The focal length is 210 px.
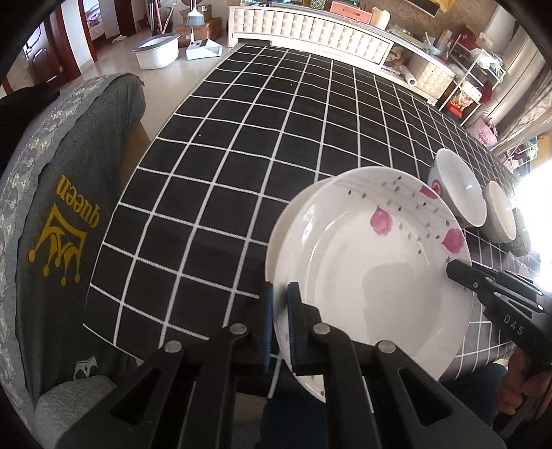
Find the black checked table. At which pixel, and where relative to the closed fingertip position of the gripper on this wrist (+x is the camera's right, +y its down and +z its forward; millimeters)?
[259, 155], offset (-21, -117, 88)

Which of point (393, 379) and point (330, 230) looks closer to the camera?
point (393, 379)

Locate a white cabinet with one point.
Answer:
(310, 31)

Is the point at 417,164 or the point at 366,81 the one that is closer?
the point at 417,164

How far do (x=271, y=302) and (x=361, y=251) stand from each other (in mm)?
88

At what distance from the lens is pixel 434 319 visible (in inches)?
5.47

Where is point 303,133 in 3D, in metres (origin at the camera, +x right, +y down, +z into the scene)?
(0.030, -0.121, 0.240)

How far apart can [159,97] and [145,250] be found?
43.78 inches

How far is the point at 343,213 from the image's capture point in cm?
15.3

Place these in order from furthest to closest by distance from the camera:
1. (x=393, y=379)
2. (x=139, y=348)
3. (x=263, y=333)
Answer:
(x=139, y=348) → (x=263, y=333) → (x=393, y=379)

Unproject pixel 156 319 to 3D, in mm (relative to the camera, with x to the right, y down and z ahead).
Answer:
(-106, 75, 148)

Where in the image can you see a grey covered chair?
(69,207)

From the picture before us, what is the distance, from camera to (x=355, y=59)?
1070 millimetres

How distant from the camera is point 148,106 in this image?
0.801 metres

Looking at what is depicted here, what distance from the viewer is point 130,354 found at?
0.431ft

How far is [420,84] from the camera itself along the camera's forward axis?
107.5 cm

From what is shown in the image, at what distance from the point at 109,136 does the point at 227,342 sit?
0.485 metres

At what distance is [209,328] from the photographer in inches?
6.04

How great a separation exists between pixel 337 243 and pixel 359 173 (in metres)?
0.054

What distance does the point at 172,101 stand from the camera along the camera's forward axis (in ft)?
2.705
